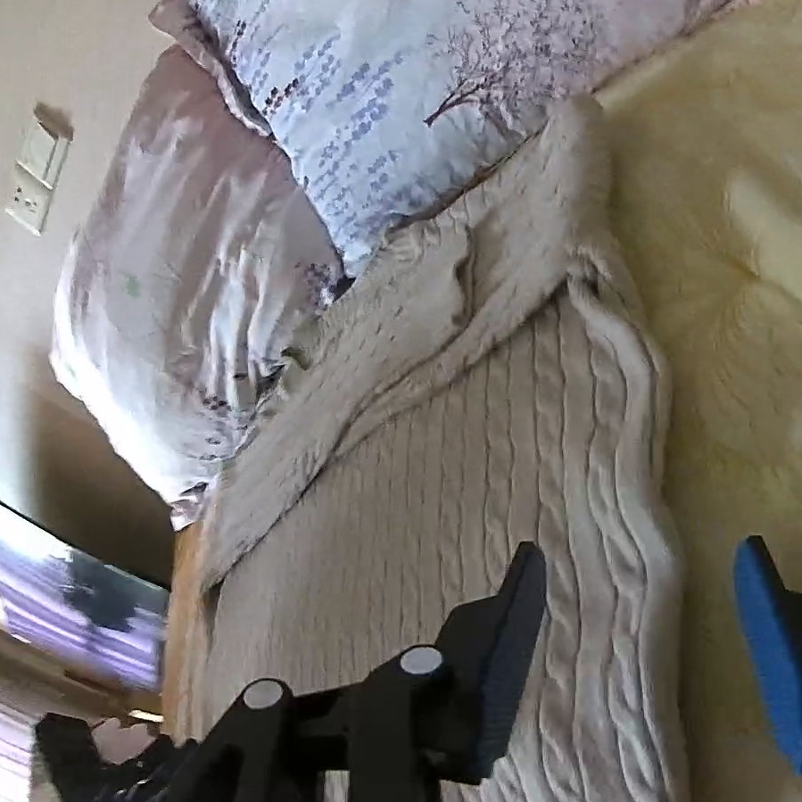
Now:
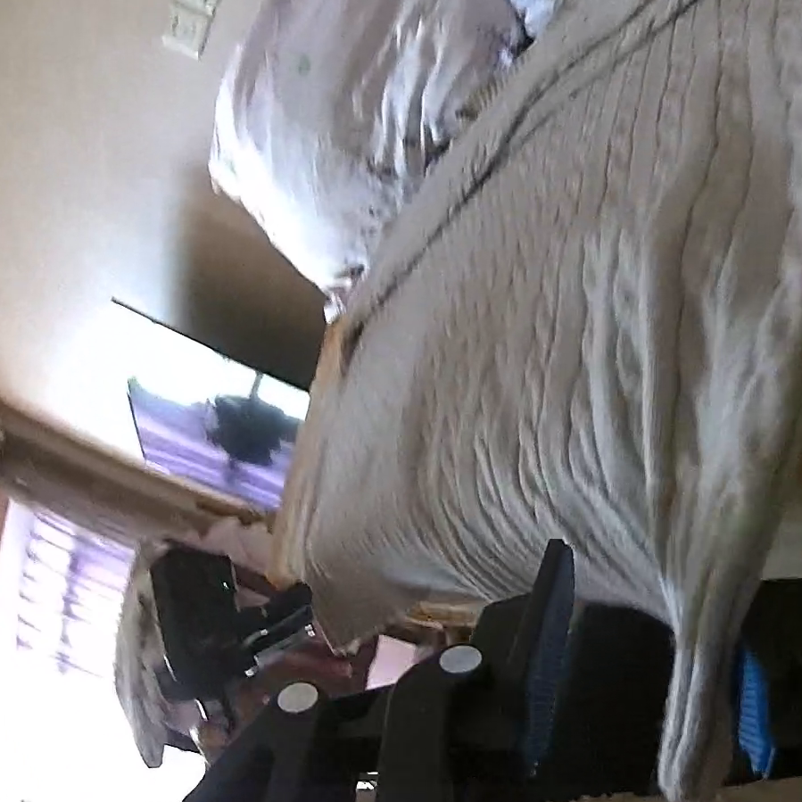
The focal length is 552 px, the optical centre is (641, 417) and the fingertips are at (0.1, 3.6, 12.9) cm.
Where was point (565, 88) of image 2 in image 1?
[385, 410]
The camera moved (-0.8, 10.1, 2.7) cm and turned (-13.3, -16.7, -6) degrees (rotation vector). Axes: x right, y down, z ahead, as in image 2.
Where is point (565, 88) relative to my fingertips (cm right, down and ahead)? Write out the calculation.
Match in image 1: (385, 410)
Lens distortion: too large to triangulate
Estimated depth ≈ 26.9 cm
Right of the camera ≈ -4.3 cm
Down from the camera ≈ -18.5 cm
Offset = (right, down, depth) − fingertips = (-4.3, -18.5, 26.9) − (0.1, 3.6, 12.9) = (-4.4, -22.1, 14.0) cm
Between the fingers? no
